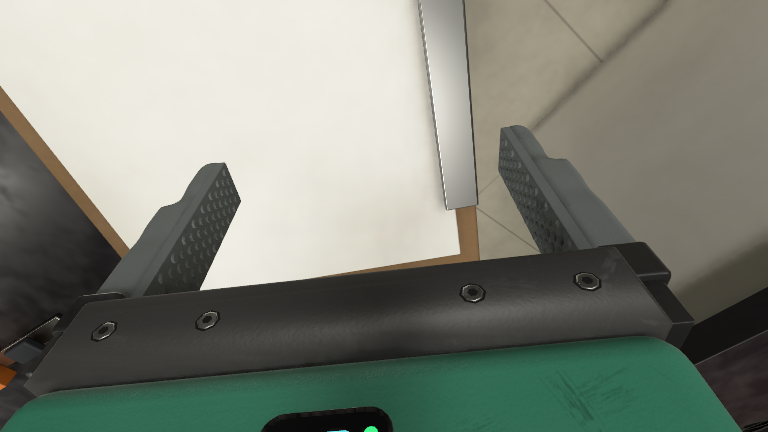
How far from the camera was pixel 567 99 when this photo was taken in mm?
1209

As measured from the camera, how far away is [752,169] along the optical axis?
0.690m

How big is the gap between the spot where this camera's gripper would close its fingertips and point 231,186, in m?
0.056

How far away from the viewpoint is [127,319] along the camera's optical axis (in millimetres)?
78

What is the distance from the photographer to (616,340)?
62 mm

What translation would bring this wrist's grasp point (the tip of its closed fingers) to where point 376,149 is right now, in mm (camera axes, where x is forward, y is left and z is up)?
(163, -2, 34)

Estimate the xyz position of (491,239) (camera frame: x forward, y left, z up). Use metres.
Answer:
(1.568, -0.430, -0.094)

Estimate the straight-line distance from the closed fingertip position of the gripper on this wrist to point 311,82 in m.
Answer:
0.158

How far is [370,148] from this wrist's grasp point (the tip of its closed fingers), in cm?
16.6

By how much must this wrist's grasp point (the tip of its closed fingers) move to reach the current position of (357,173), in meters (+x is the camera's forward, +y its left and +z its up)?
(0.177, 0.015, 0.016)

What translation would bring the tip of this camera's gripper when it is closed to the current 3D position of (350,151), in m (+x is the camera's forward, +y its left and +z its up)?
(0.164, 0.020, 0.033)

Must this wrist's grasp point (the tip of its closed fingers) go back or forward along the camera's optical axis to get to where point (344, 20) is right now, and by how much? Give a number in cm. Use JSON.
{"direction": "forward", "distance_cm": 10.4}

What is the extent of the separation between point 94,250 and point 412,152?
34.4 centimetres

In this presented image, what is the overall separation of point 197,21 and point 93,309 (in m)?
0.248

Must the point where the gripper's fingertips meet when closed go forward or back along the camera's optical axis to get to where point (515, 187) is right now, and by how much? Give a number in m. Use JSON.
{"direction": "back", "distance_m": 0.023}

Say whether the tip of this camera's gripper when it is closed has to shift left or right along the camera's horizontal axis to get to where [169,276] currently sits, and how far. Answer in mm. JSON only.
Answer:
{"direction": "left", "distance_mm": 54}

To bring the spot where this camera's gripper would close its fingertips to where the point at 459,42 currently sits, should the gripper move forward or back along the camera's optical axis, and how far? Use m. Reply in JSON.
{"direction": "forward", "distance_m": 0.105}

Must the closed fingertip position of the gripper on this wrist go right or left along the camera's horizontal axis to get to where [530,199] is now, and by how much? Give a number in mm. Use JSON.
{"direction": "right", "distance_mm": 56}

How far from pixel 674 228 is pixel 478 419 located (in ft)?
2.892

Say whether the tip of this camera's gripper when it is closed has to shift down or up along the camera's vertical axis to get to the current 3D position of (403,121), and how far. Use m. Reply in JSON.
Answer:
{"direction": "up", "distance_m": 0.054}
